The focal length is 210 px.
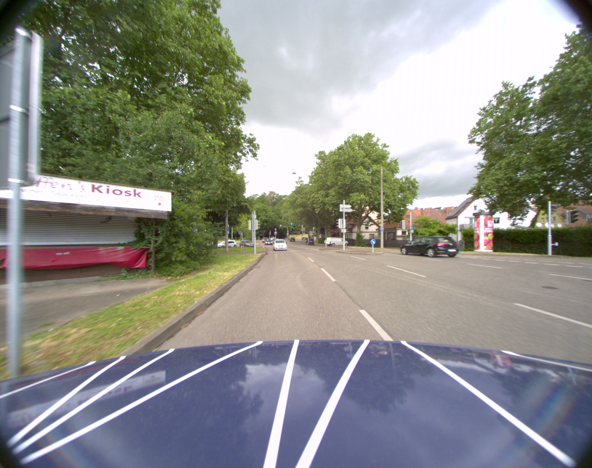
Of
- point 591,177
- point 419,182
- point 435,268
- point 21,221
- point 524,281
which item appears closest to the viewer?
point 21,221

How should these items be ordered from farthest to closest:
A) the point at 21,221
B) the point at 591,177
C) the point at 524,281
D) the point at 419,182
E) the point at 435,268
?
the point at 419,182
the point at 591,177
the point at 435,268
the point at 524,281
the point at 21,221

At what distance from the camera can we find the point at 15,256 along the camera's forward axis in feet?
17.0

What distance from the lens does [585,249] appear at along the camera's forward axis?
23329 mm

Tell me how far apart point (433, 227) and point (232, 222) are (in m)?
27.8

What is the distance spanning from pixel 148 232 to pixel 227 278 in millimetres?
2994

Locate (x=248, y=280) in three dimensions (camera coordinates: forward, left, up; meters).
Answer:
(8.31, 1.94, -1.77)

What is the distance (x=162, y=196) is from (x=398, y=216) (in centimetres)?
3643

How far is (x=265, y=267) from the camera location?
11714 mm

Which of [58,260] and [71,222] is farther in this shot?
[71,222]

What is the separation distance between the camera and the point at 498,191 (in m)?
18.6

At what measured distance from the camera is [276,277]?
8575 mm

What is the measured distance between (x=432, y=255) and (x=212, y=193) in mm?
14381

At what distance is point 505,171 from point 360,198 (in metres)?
14.0

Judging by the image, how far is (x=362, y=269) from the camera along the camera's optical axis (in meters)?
9.88

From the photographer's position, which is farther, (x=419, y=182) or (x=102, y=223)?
(x=419, y=182)

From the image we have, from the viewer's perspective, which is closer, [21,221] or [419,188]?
[21,221]

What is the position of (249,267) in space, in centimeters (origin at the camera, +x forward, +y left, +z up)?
(1101, 255, -166)

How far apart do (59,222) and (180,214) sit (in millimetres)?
3125

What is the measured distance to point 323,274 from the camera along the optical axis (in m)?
8.78

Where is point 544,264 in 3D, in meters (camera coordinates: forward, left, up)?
(10.27, -12.20, -1.40)

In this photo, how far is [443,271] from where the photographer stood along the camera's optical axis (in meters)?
8.76

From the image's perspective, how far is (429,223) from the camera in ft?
93.2
